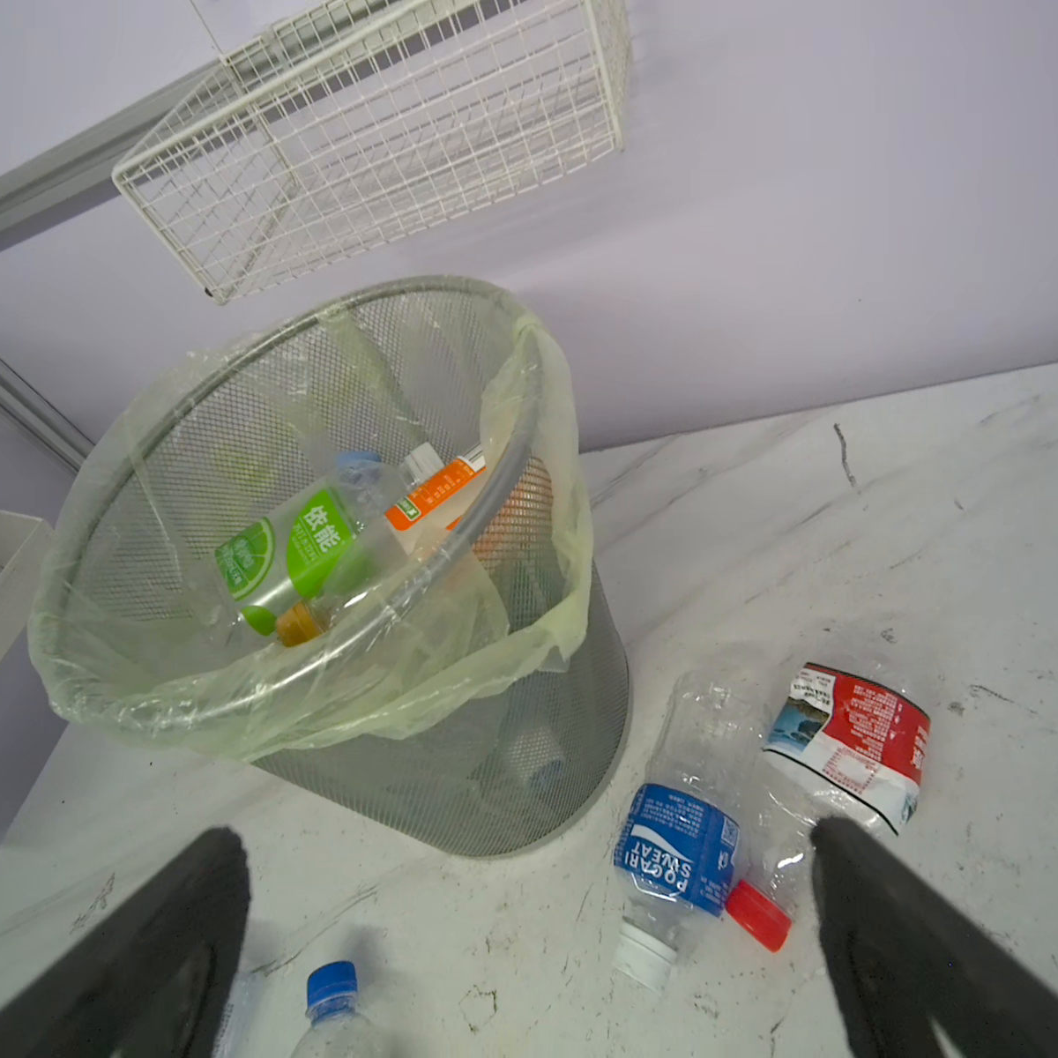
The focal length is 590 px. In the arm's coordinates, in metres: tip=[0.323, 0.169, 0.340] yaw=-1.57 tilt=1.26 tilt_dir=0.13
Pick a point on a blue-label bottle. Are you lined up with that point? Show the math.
Blue-label bottle: at (677, 851)
Spot straight below the gripper: (754, 1053)
Offset right in the image ≈ -0.014 m
Offset up in the image ≈ 0.075 m
Image right, in the arm's axes = (cos(yaw), sin(yaw)) = (cos(-1.57), sin(-1.57)) = (0.001, -1.000)
Image up, in the arm's axes = (-sin(yaw), cos(yaw)) = (1.000, 0.001)
Move = offset right × image right + offset up × image up = -0.014 × (0.001, -1.000) + 0.075 × (1.000, 0.001) = (0.075, 0.014) m
New position = tip + move = (0.323, 0.169) + (0.075, 0.014) = (0.398, 0.183) m
Distance to move = √(0.075² + 0.014²) = 0.076 m
Lined up (within 0.02 m)? 0.076 ≥ 0.02, so no
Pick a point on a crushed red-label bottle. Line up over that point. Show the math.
Crushed red-label bottle: at (849, 743)
Spot straight below the gripper: (754, 1053)
Offset right in the image ≈ 0.091 m
Offset up in the image ≈ 0.125 m
Image right, in the arm's axes = (cos(yaw), sin(yaw)) = (cos(-1.57), sin(-1.57)) = (0.001, -1.000)
Image up, in the arm's axes = (-sin(yaw), cos(yaw)) = (1.000, 0.001)
Move = offset right × image right + offset up × image up = 0.091 × (0.001, -1.000) + 0.125 × (1.000, 0.001) = (0.125, -0.091) m
New position = tip + move = (0.323, 0.169) + (0.125, -0.091) = (0.448, 0.078) m
Distance to move = √(0.125² + (-0.091)²) = 0.155 m
Already lined up (within 0.02 m)? 0.155 ≥ 0.02, so no
